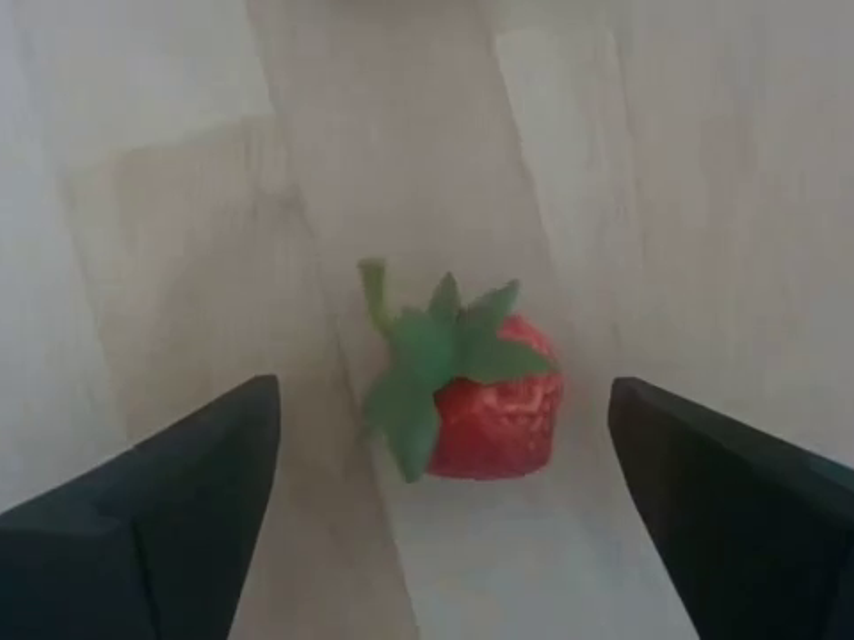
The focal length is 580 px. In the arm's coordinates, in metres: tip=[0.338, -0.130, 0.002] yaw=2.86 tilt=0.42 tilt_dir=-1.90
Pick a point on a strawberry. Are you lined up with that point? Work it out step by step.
Strawberry: at (463, 399)
Going straight down, the gripper lands at: (435, 414)
Offset right in the image ≈ 0.003 m
Offset up in the image ≈ 0.004 m
Image right, in the arm's axes = (cos(yaw), sin(yaw)) = (cos(2.86), sin(2.86)) = (-0.961, 0.278)
Image up, in the arm's axes = (-sin(yaw), cos(yaw)) = (-0.278, -0.961)
Move = offset right × image right + offset up × image up = 0.003 × (-0.961, 0.278) + 0.004 × (-0.278, -0.961) = (-0.004, -0.003) m
Target = tip + move = (0.338, -0.130) + (-0.004, -0.003) = (0.334, -0.133) m
Distance to move = √((-0.004)² + (-0.003)²) = 0.005 m
Lined up (within 0.02 m)? 0.005 < 0.02, so yes
